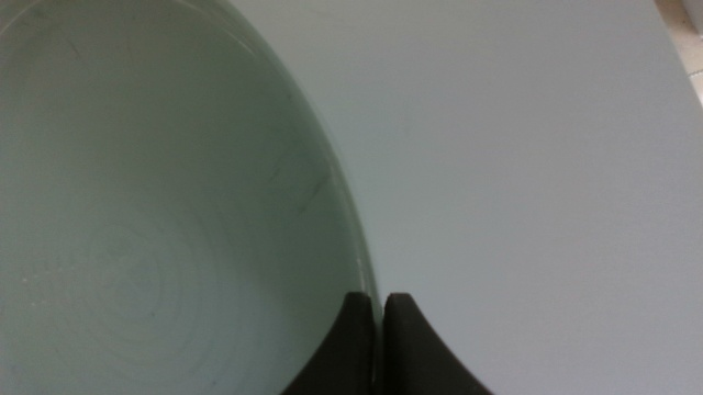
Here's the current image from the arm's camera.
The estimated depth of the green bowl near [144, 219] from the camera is 15.2 cm.
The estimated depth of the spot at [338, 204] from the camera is 15.3 cm.
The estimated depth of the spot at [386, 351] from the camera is 10.3 cm.
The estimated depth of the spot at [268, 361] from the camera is 15.2 cm.
